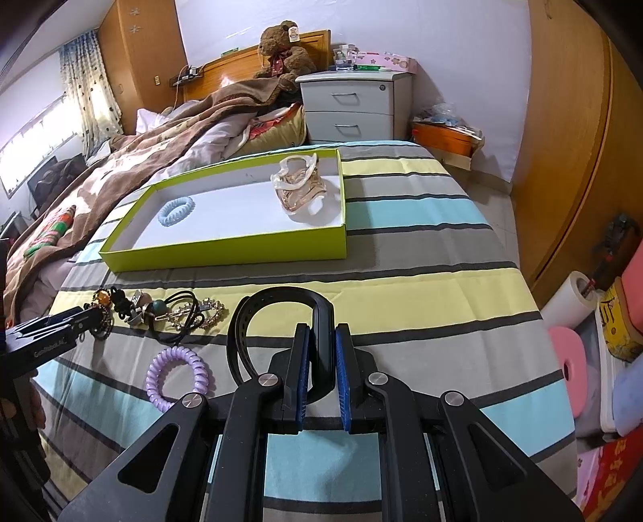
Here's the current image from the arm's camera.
### Give me the range from the camera to the spot at (306, 71). I need it in cm. Digits only.
89.0

### I want to know how far the spot at (177, 184) is from the camera. I need it in cm. Digits only.
29.9

### What is the distance between the camera and the spot at (311, 164)? I need it in cm. Digits only.
23.0

### Now find how far the spot at (331, 416) is from the spot at (311, 164). I need it in cm. Digits only.
21.7

### How far do you reckon the spot at (177, 184) is from the spot at (155, 96)? I need it in cm. Digits only.
204.7

### Please tell me the depth of the spot at (181, 318) as seen from the camera. I need it in cm. Digits only.
17.2

